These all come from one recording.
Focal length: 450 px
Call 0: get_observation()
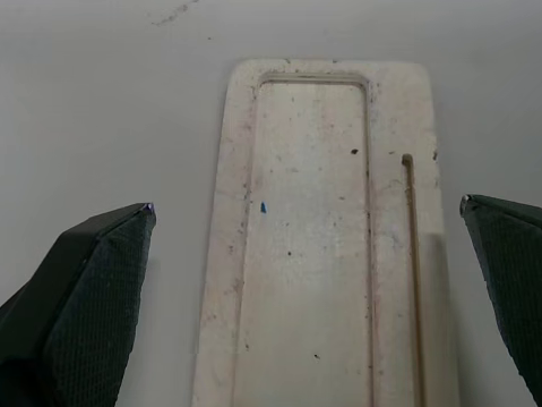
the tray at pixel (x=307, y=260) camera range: 0.11 m
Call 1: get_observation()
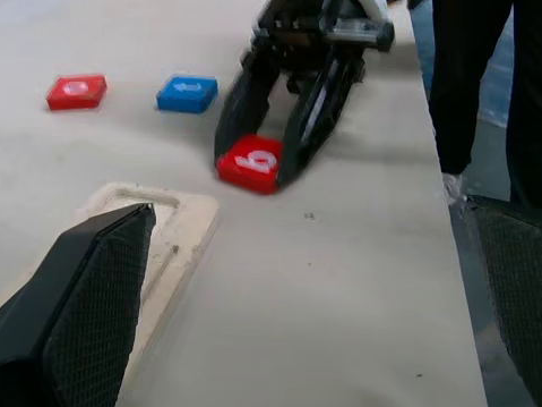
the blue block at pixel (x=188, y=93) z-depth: 0.28 m
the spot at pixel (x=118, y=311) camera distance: 0.08 m
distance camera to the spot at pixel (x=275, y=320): 0.16 m
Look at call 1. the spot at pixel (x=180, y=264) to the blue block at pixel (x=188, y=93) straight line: 0.14 m
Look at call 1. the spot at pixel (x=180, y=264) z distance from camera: 0.18 m
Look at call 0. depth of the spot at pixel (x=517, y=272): 0.08 m
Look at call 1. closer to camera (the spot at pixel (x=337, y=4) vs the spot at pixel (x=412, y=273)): the spot at pixel (x=412, y=273)
